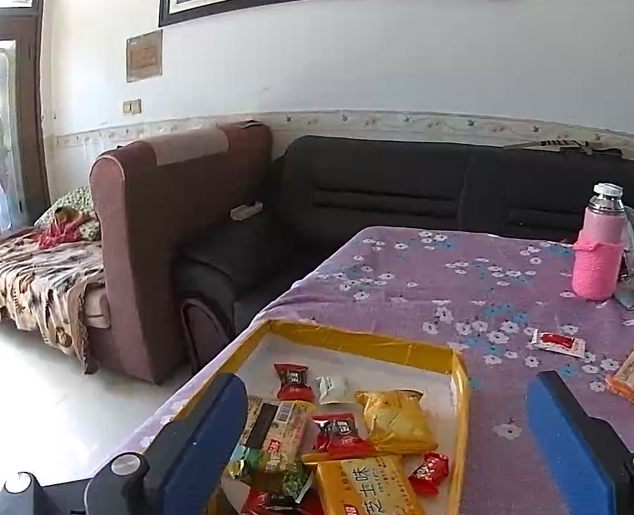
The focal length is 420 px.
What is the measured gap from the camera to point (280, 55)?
1.917 metres

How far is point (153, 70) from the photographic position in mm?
2216

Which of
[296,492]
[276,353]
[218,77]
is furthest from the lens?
[218,77]

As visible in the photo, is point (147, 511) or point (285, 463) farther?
point (285, 463)

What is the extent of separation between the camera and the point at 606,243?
1.714 ft

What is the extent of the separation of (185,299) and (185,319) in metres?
0.082

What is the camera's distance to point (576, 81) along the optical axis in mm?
1456

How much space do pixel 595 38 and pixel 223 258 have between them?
70.11 inches

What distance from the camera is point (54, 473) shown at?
3.570ft

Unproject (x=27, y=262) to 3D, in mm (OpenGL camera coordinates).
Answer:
(-1505, -20, -1795)

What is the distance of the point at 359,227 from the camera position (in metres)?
1.668

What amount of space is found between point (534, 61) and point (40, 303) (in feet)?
7.896

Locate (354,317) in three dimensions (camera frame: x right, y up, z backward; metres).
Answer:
(0.048, -0.078, -0.547)

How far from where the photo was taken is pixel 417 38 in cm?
165.9

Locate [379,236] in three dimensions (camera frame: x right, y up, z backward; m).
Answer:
(0.127, 0.043, -0.855)

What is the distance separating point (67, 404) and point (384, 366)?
153.9 cm

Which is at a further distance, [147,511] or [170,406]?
[170,406]

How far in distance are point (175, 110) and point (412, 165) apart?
142.7 cm

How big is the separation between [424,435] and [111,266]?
4.373 feet

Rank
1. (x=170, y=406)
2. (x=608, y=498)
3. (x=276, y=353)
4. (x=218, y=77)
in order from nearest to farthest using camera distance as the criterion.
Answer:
(x=608, y=498)
(x=170, y=406)
(x=276, y=353)
(x=218, y=77)

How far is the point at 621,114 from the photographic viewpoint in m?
1.416

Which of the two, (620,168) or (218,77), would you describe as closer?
(620,168)

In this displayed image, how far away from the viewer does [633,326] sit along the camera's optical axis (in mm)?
468
